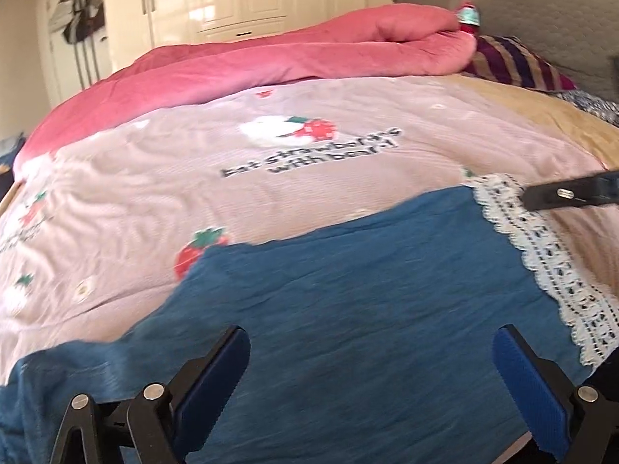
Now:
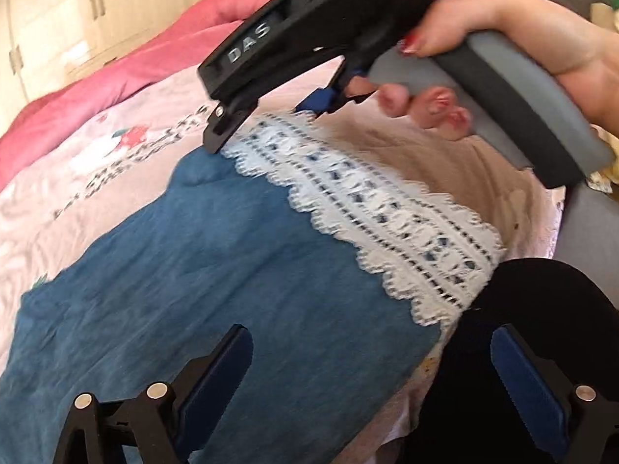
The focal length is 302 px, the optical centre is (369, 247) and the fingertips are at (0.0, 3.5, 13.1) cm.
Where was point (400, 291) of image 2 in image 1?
[578, 340]
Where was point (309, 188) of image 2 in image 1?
[533, 256]
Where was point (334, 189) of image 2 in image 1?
[547, 261]
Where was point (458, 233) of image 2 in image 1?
[611, 314]
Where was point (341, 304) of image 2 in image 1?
[546, 339]
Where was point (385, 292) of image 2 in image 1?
[571, 339]
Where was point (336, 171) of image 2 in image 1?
[550, 250]
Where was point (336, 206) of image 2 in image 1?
[547, 273]
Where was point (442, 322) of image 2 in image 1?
[593, 365]
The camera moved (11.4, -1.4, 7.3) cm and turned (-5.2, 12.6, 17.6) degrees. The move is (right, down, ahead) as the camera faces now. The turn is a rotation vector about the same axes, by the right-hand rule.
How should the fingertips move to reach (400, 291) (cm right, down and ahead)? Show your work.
Match in image 1: (578, 340)
Lens distortion: too large to triangulate
Estimated depth ≈ 14.8 cm
Right of the camera = (x − centre x) × depth / focal length = (400 − 369) × 14.8 / 302 = 1.5 cm
Down from the camera = (y − centre y) × depth / focal length = (291 − 247) × 14.8 / 302 = 2.2 cm
Offset = (right, down, depth) − fingertips = (1.5, 2.2, 14.8) − (0.0, 3.5, 13.1) = (1.5, -1.3, 1.7) cm
If I closed now, would that point be between the fingertips? no
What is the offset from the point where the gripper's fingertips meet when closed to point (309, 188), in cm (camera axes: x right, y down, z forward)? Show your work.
Match in image 1: (533, 256)
Lens distortion: too large to triangulate
Estimated depth ≈ 17.6 cm
Right of the camera = (x − centre x) × depth / focal length = (309 − 369) × 17.6 / 302 = -3.5 cm
Down from the camera = (y − centre y) × depth / focal length = (188 − 247) × 17.6 / 302 = -3.4 cm
Offset = (right, down, depth) − fingertips = (-3.5, -3.4, 17.6) − (0.0, 3.5, 13.1) = (-3.5, -6.9, 4.5) cm
If I closed now, would that point be between the fingertips? no
